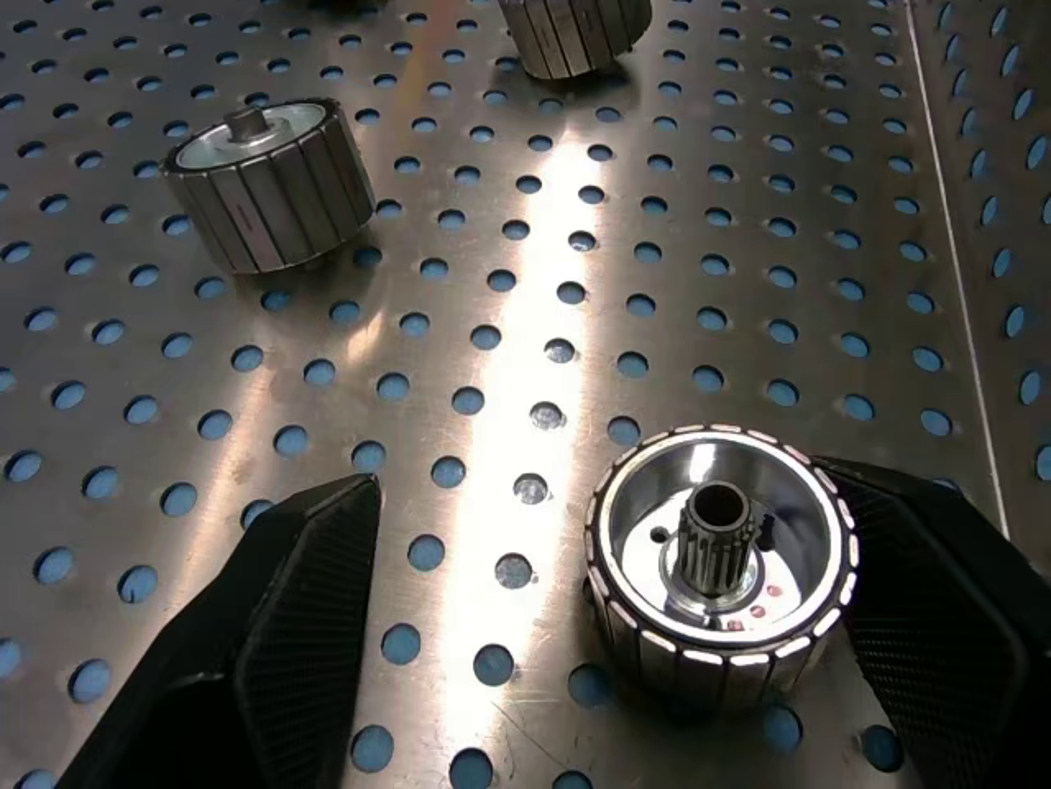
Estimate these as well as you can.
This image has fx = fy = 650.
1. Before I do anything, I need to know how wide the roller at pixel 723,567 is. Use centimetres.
3.6 cm.
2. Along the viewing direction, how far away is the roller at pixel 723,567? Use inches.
3.5 in.
